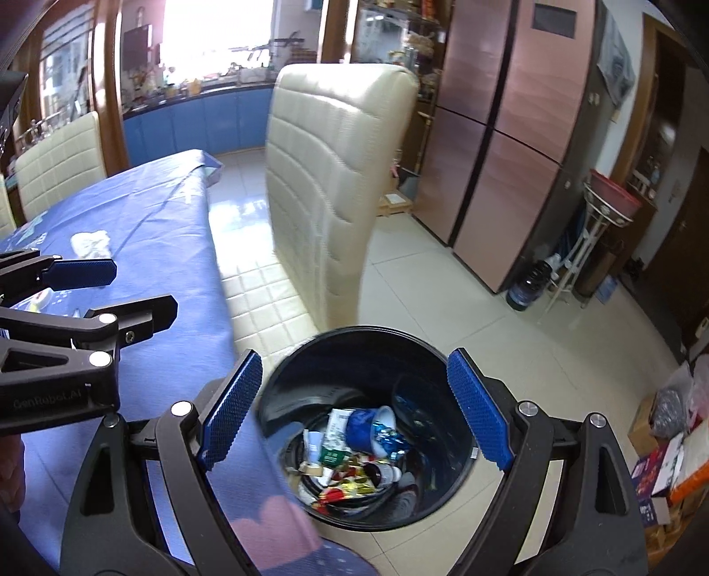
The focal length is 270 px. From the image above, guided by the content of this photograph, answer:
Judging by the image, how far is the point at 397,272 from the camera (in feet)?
4.729

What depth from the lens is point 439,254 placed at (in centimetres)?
159.5

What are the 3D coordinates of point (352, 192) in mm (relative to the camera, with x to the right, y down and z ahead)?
(-1, -104, 298)

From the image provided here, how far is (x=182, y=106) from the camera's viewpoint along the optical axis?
200.0cm

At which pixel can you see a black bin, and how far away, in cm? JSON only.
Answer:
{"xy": [368, 330], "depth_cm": 30.8}

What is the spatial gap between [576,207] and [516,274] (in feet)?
2.047

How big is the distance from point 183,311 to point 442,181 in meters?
1.576

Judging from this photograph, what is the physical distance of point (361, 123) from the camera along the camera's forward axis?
254 millimetres

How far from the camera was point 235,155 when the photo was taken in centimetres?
260.0

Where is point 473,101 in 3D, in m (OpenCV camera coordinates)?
(0.611, -0.936, 1.075)

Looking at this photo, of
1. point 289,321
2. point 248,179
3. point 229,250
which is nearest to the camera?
point 289,321

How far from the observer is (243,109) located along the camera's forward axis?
236.8 centimetres

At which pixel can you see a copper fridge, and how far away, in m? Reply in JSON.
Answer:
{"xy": [508, 133], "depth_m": 0.979}

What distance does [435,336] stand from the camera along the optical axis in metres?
1.163

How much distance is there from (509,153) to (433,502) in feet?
4.389

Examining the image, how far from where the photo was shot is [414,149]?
1.808 m

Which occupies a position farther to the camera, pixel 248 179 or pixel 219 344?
pixel 248 179

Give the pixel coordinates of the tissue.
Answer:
(90, 242)

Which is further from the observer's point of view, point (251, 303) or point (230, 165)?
point (230, 165)

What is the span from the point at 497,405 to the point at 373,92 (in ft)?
0.941
